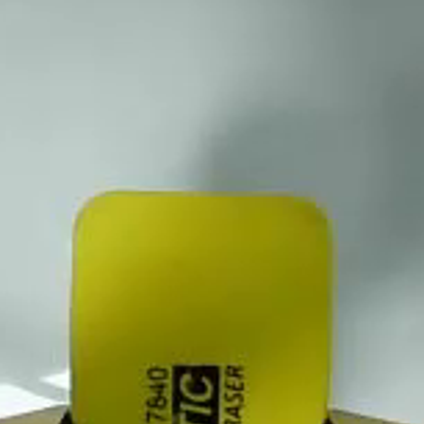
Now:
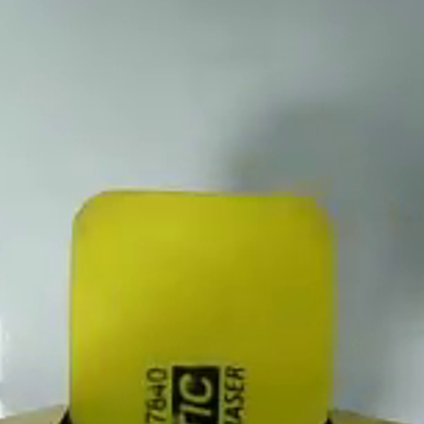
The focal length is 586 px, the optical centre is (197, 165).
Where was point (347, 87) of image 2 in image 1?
out of view
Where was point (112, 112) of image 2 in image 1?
out of view
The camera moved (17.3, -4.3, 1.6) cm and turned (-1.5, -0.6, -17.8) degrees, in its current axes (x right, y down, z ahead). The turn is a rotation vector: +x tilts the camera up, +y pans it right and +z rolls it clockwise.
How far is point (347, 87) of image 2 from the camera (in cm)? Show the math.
Match in image 1: out of view, so can't triangulate
Estimated depth ~ 19.3 cm
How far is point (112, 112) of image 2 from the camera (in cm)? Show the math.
Match in image 1: out of view, so can't triangulate
Estimated depth ~ 19.1 cm
